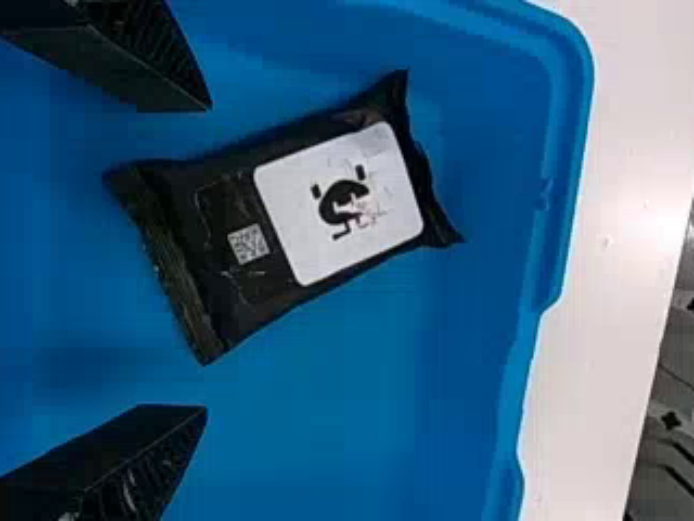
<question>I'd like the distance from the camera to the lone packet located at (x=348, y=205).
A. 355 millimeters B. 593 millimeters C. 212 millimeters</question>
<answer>C. 212 millimeters</answer>
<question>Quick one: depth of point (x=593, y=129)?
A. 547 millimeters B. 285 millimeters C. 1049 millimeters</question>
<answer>B. 285 millimeters</answer>
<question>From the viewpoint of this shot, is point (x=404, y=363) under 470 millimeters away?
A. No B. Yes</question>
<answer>B. Yes</answer>
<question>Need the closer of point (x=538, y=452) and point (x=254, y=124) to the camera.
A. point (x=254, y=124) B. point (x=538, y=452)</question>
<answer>A. point (x=254, y=124)</answer>
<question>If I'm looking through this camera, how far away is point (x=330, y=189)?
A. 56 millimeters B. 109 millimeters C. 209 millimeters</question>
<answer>C. 209 millimeters</answer>
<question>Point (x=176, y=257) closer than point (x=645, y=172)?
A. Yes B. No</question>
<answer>A. Yes</answer>
